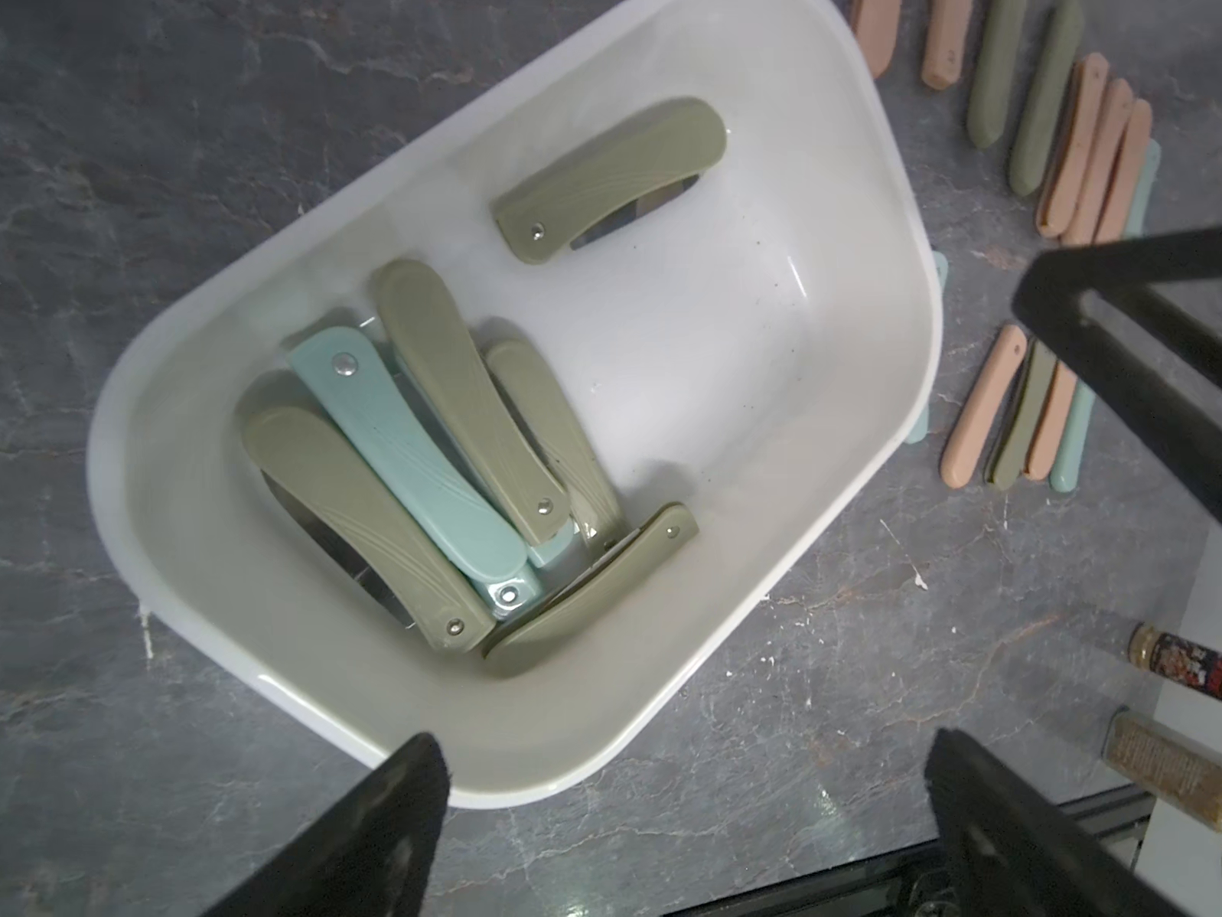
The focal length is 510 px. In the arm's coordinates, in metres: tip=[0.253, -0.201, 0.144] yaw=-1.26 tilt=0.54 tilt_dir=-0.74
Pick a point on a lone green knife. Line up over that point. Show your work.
Lone green knife: pixel (607, 181)
Where the gripper would land: (543, 544)
Error right in the picture ≈ 0.033 m
Error up in the picture ≈ 0.127 m
Picture right, in the arm's axes = (cos(yaw), sin(yaw)) = (cos(-1.26), sin(-1.26)) = (0.306, -0.952)
Picture up, in the arm's axes = (-sin(yaw), cos(yaw)) = (0.952, 0.306)
Move = error right · picture right + error up · picture up = 0.033 · (0.306, -0.952) + 0.127 · (0.952, 0.306) = (0.131, 0.007) m
Goal = tip + move = (0.253, -0.201) + (0.131, 0.007) = (0.384, -0.194) m
Length of the move = √(0.131² + 0.007²) = 0.131 m
Lined up already (within 0.02 m)? 0.131 ≥ 0.02, so no
